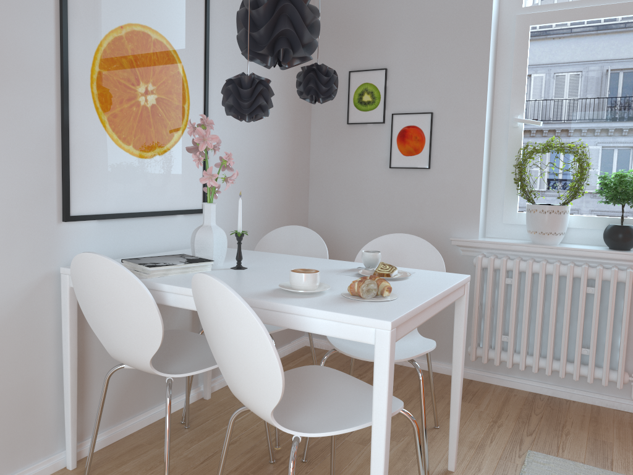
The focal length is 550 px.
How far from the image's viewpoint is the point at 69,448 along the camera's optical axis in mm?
2048

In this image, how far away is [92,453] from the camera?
1.98 meters

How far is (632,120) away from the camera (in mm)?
2805

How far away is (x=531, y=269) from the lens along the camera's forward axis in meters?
2.83

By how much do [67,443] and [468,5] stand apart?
288 centimetres

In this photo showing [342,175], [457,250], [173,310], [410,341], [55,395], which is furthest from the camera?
[342,175]

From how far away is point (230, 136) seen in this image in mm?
2838

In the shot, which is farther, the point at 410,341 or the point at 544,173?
the point at 544,173

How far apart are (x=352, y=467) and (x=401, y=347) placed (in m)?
0.50

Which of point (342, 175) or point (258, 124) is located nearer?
point (258, 124)

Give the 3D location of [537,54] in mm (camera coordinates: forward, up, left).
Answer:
(3008, 969, -1303)

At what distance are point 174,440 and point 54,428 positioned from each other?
1.61ft

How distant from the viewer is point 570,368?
2.79m

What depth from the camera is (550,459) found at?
7.32ft

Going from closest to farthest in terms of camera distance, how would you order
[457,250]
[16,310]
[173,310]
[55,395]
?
[16,310] < [55,395] < [173,310] < [457,250]

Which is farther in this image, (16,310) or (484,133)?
(484,133)

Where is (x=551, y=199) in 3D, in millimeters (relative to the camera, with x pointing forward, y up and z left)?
(3023, 176, -1385)

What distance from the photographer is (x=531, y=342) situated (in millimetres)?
2965

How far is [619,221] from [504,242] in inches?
23.0

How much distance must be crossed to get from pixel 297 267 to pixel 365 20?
6.20ft

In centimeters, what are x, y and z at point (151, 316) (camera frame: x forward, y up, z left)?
(167, -26, 45)

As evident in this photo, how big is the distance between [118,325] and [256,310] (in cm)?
50

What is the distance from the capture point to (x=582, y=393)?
2.85m
